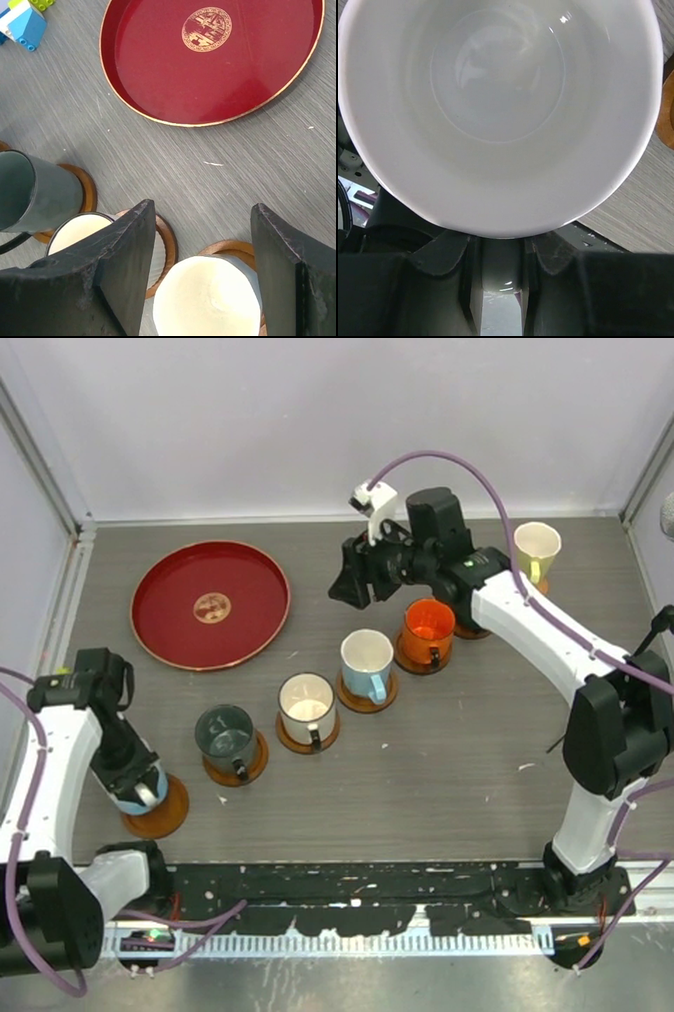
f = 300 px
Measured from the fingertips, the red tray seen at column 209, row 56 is 308 millimeters away.
